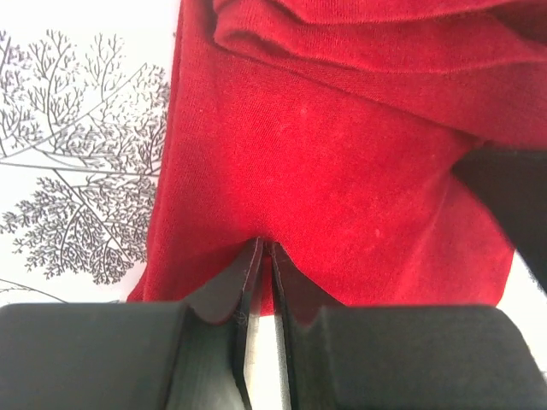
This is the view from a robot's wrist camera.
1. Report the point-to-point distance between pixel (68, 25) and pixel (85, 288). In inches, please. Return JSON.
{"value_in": 3.6}
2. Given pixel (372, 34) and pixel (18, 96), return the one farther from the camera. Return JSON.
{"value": "pixel (372, 34)"}
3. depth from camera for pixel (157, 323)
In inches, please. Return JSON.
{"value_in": 1.4}
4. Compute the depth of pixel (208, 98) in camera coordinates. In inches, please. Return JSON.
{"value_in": 4.4}
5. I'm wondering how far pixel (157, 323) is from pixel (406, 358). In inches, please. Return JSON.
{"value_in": 1.0}
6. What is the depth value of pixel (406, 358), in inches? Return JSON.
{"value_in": 1.2}
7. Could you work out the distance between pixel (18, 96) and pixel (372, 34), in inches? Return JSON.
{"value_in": 4.5}
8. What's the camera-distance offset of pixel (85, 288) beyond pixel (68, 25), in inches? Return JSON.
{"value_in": 1.5}
